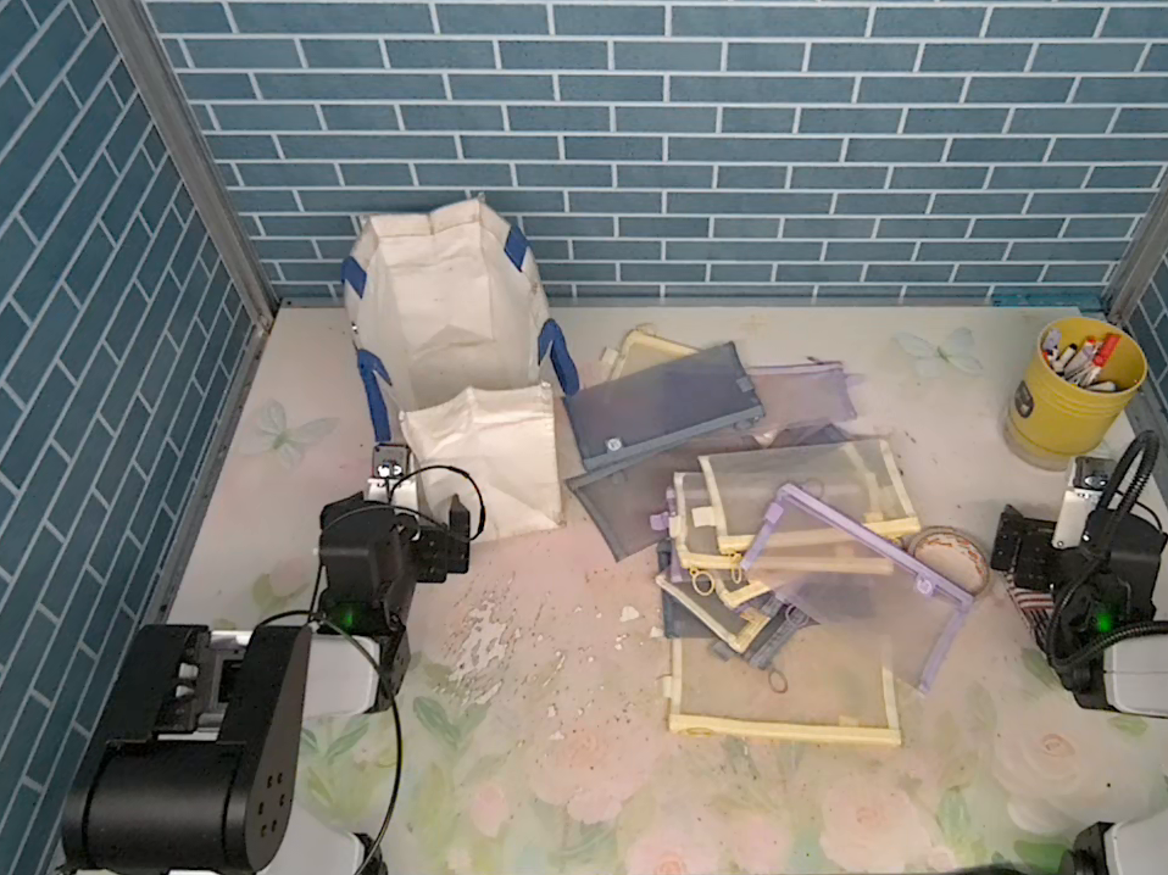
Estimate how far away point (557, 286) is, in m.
1.257
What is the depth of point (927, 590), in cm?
92.1
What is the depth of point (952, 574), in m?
0.972
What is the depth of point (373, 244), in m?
0.994
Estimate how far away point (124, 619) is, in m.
0.950
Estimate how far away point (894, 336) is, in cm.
120.6
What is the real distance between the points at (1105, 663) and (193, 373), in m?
1.028
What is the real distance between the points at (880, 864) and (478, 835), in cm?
36.1
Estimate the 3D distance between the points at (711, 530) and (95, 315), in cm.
65.6
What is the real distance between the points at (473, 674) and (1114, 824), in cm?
57.7
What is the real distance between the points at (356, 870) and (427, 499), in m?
0.348
